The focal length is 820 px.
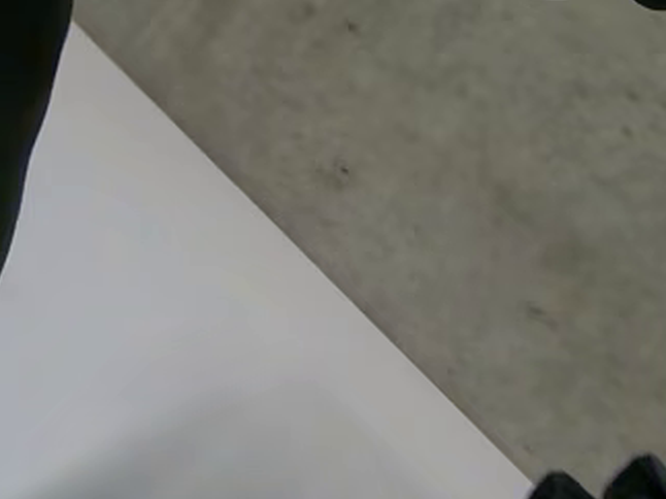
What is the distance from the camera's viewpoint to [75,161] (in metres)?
0.533

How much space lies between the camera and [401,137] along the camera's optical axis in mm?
681

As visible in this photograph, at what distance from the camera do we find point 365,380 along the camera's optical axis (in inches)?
23.58

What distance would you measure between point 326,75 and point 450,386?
0.938 feet

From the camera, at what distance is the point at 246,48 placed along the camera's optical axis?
0.711 m

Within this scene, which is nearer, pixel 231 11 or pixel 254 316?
pixel 254 316

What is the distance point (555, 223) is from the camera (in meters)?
0.653

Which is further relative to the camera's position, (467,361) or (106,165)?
(467,361)

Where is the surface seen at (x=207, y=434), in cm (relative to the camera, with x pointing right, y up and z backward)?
(-6.2, -9.2, -40.8)

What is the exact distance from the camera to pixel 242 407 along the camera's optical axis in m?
0.450

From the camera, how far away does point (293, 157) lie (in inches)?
28.01

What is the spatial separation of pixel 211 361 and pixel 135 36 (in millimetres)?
387

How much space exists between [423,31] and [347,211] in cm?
16.2

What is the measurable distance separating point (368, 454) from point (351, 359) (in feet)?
0.365

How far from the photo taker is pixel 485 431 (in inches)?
27.28

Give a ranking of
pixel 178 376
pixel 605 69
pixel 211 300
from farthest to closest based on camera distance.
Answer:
pixel 605 69 → pixel 211 300 → pixel 178 376

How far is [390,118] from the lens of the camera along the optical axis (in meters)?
0.681

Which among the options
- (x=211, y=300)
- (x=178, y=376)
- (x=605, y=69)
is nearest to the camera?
(x=178, y=376)

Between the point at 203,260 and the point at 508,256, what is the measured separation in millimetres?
257

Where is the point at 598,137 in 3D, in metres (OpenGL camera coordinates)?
(0.212, 0.089, -0.634)

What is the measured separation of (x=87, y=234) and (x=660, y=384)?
45.7 cm

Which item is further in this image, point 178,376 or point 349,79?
point 349,79

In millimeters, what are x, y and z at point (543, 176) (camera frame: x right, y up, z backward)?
(171, 59, -650)
